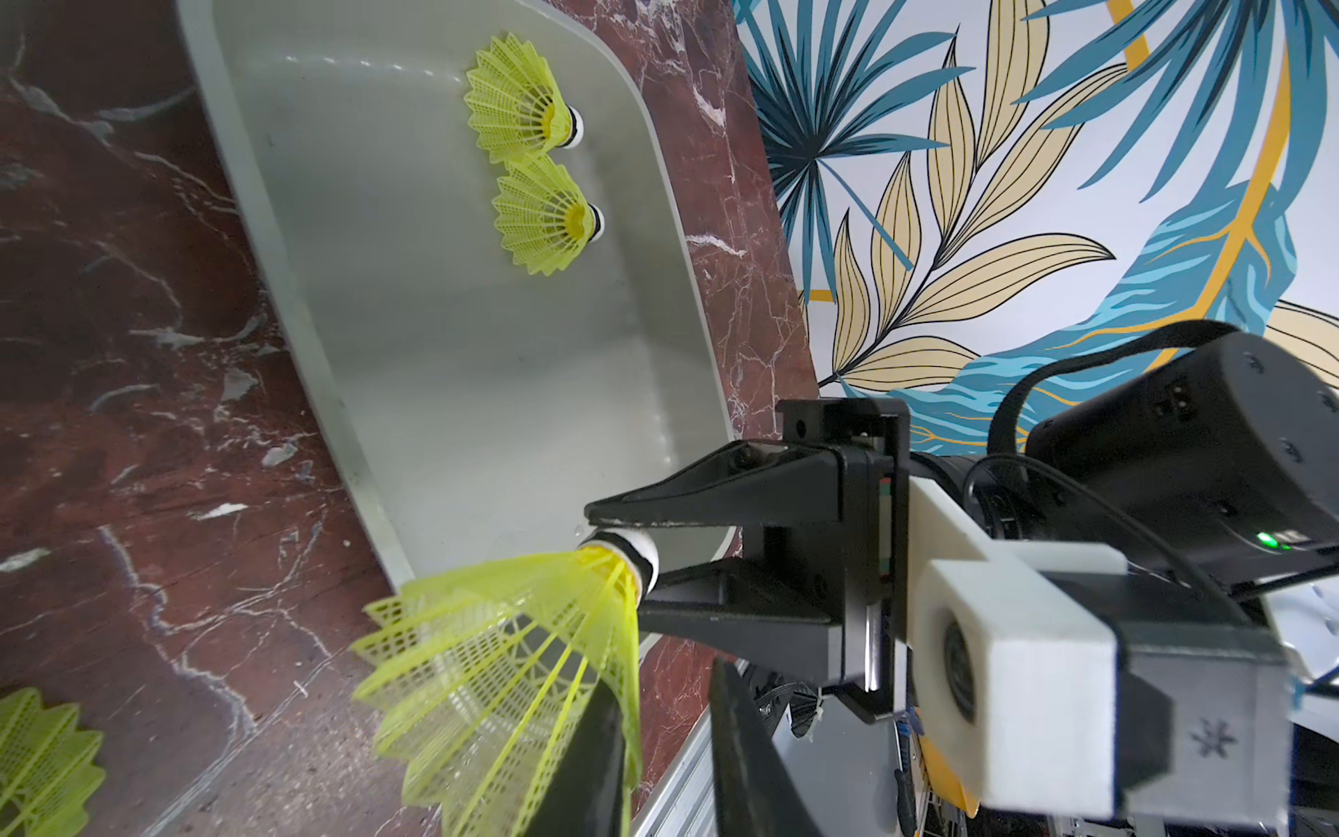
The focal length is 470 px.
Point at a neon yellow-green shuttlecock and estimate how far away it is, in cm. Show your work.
Pixel: (523, 120)
Edges: (472, 127), (554, 79)
Apparent span = sqrt((554 - 472)**2 + (127 - 79)**2) = 95 px
Real span ~ 5.8 cm
Depth = focal length * real span / apparent span = 470 * 5.8 / 95 = 28.7 cm
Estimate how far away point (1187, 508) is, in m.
0.134
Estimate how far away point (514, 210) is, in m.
0.304
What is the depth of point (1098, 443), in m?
0.151
